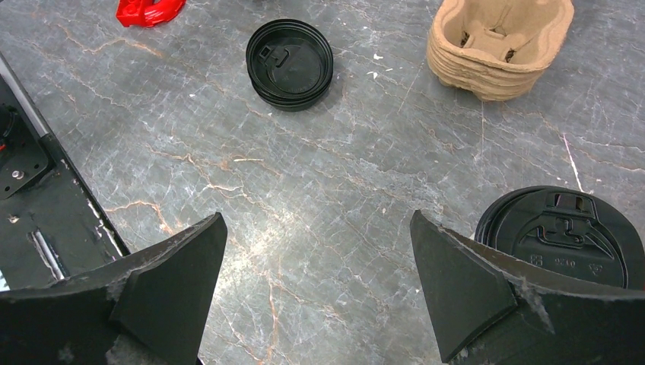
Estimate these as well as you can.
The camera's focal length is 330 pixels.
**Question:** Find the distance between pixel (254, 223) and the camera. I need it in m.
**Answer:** 0.342

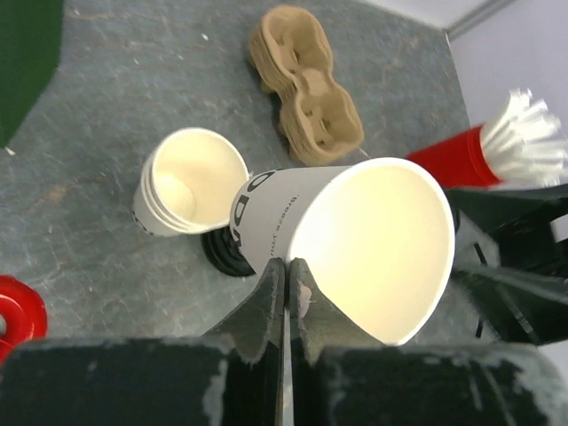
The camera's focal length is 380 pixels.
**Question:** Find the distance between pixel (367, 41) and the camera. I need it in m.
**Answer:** 0.735

